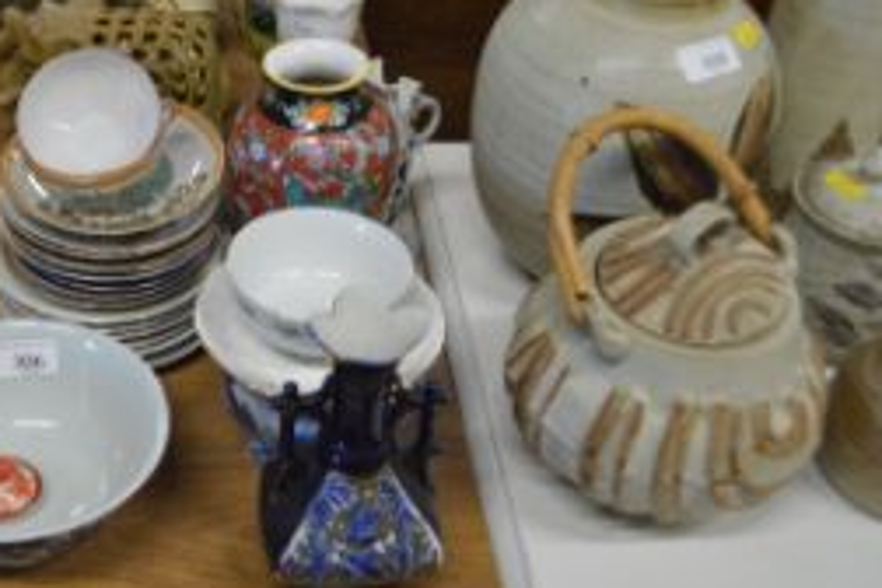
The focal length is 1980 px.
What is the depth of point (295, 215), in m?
1.280
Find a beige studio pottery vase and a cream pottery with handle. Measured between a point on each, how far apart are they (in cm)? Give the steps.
Beige studio pottery vase: at (624, 50), depth: about 126.0 cm
Cream pottery with handle: at (666, 348), depth: about 112.2 cm
Difference across the image: about 17.6 cm
Depth difference = 126.0 - 112.2 = 13.8 cm
Total distance = sqrt(difference across the image^2 + depth difference^2) = sqrt(17.6^2 + 13.8^2) = 22.4 cm
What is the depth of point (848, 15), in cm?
133.7
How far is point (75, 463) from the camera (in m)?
1.252
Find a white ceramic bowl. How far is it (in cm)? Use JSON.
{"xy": [15, 418], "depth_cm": 126.9}
